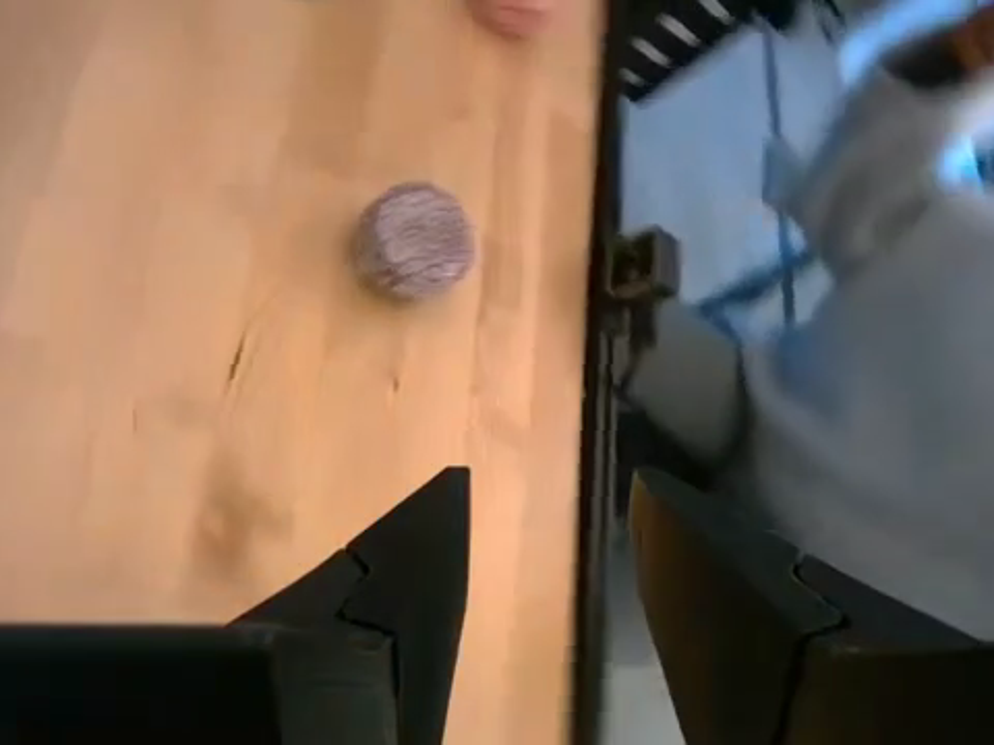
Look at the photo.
What planar move lines the claw up with the speckled pink puck @ (413, 234), no forward motion, in centimeters? left: 5.1, then up: 0.4
Would the gripper still be short of the speckled pink puck @ (413, 234) after advancing 10 centimetres in the direction it points? (yes/no) yes
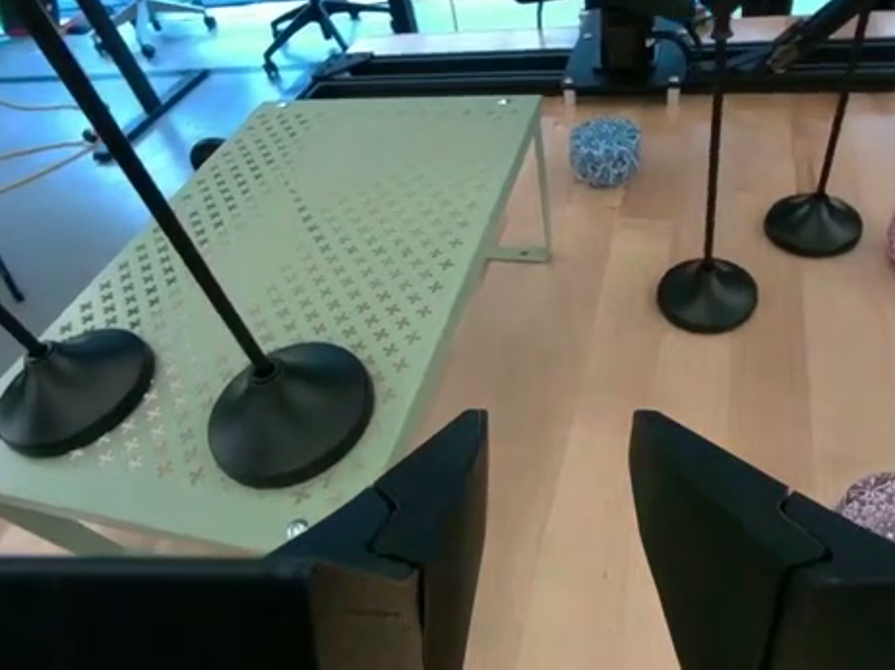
Would the gripper still be short of the black candle stick holder @ (814, 225) after advancing 20 centimetres in the direction it points? (yes/no) yes
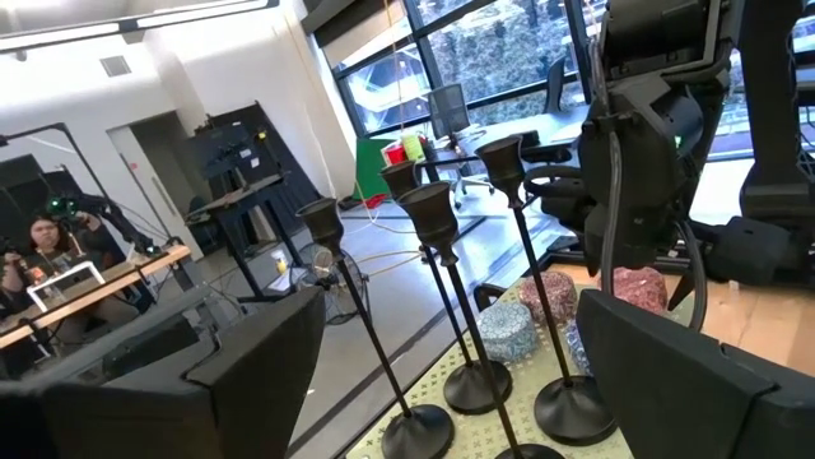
Would the gripper still be short of the speckled mauve puck @ (558, 284) after advancing 20 centimetres in the direction it points? (yes/no) yes
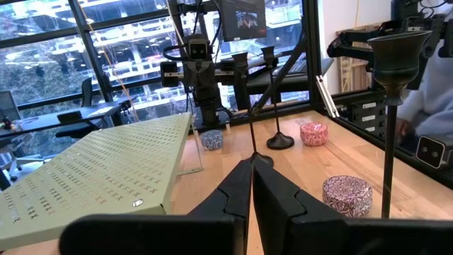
Would the gripper still be short of the speckled pink puck @ (347, 190) after advancing 22 centimetres in the direction it points? (yes/no) no
